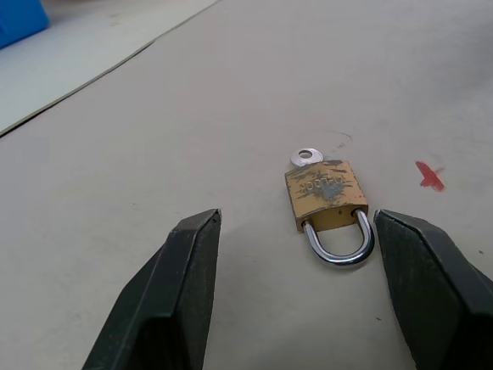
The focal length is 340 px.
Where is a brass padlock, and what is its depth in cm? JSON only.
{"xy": [325, 191], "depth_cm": 11.1}
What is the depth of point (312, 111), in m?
0.160
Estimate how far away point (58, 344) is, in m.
0.098
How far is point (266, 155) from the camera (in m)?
0.143
